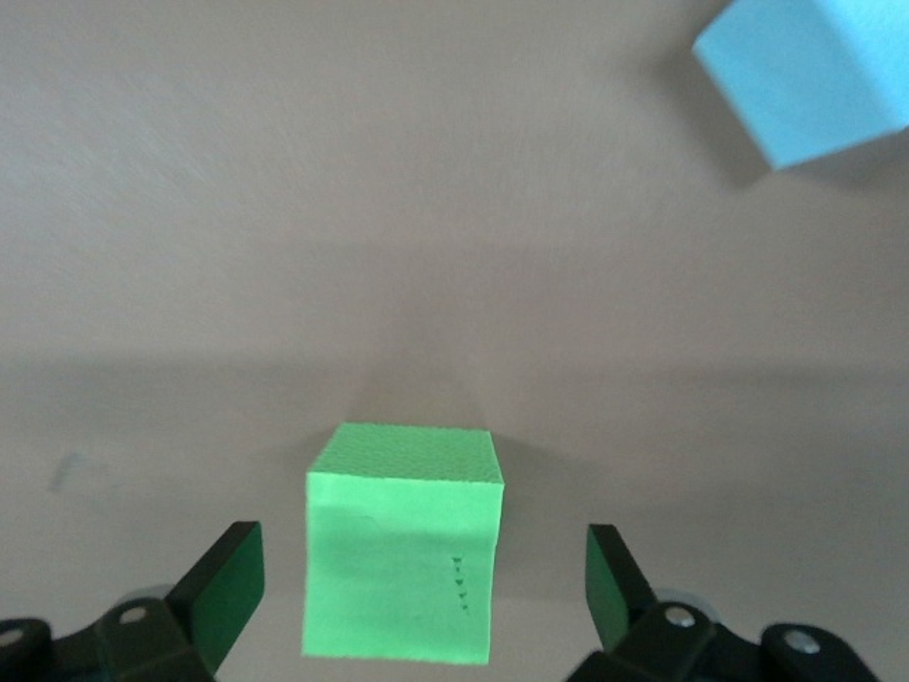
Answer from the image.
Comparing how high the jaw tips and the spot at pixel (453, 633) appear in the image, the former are higher.
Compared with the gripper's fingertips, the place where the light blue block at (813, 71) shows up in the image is higher.
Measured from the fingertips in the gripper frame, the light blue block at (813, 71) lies 5 inches right, 6 inches up and 1 inch forward.
